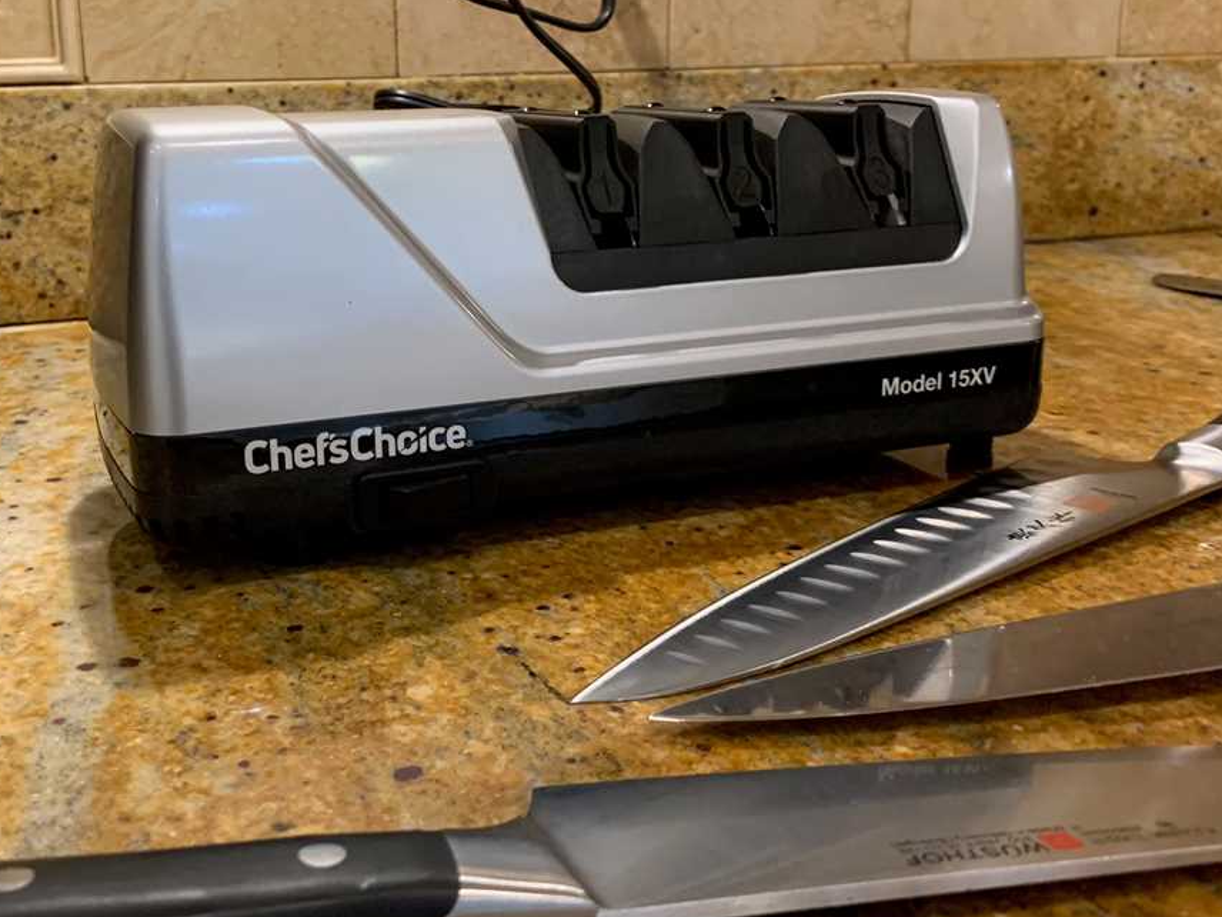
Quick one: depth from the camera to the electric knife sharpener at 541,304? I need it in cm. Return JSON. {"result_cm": 45.2}
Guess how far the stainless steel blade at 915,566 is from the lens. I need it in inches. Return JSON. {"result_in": 17.4}
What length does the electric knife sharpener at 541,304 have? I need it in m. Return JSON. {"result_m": 0.237}
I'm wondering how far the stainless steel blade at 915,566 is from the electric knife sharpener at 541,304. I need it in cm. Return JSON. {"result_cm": 11.4}
